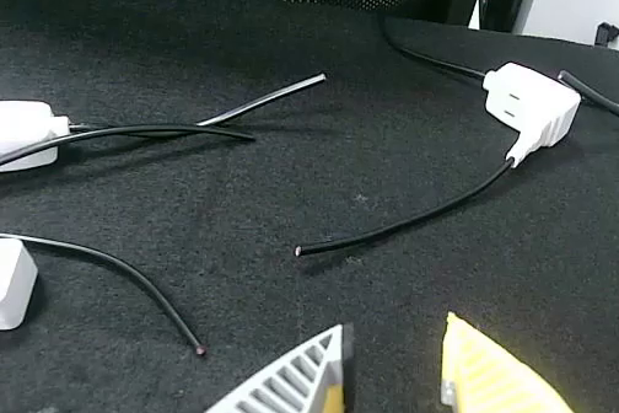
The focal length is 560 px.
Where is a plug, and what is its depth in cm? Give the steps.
Position in the image: (525, 98)
Endpoints: (515, 64), (551, 145)
Size in the image = √((551 - 515)² + (145 - 64)²) = 89 px
Real size ≈ 5.2 cm
Distance = focal length × real size / size in the image = 560 × 5.2 / 89 = 32.7 cm
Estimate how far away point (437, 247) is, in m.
0.253
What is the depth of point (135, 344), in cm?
20.2
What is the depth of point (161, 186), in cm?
25.7
